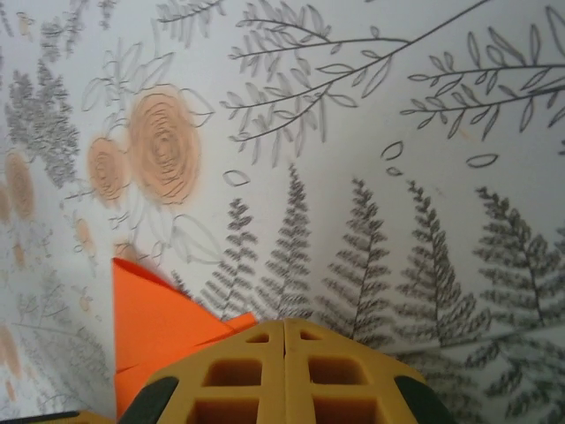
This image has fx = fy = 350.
Query: So is the point at x=15, y=320 further from the camera than 60 cm, would you say? Return a boolean.
Result: False
Query: depth check: the point at x=152, y=53 vs the point at x=90, y=141, which is farther
Result: The point at x=90, y=141
Query: When you look at this photo, can you tell me which of the two, the point at x=281, y=133 or the point at x=472, y=94, is positioned farther away from the camera that took it?
Result: The point at x=281, y=133
Query: Tell me the distance from the camera to the point at x=293, y=66. Answer in cm.
Result: Approximately 8.4 cm
